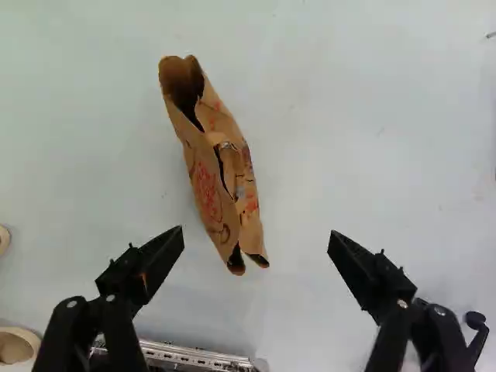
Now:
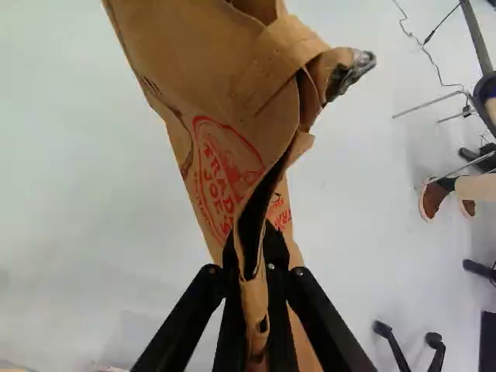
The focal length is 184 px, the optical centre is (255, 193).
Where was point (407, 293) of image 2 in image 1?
[458, 269]
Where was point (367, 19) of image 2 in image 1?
out of view
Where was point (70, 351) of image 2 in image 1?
hidden
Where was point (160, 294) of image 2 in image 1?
hidden
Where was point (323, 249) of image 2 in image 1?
[369, 214]
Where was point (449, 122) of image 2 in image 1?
out of view
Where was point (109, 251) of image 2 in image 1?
[97, 204]
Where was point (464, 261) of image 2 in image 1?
out of view
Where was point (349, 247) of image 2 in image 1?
[401, 213]
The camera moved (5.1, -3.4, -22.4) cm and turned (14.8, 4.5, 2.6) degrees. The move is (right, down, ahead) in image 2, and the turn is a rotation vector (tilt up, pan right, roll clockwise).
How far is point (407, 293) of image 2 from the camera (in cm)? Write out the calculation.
In image 1: (458, 269)
Lens distortion: too large to triangulate
Depth ≈ 100.6 cm
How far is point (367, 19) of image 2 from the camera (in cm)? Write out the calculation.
In image 1: out of view, so can't triangulate
Depth ≈ 154.5 cm
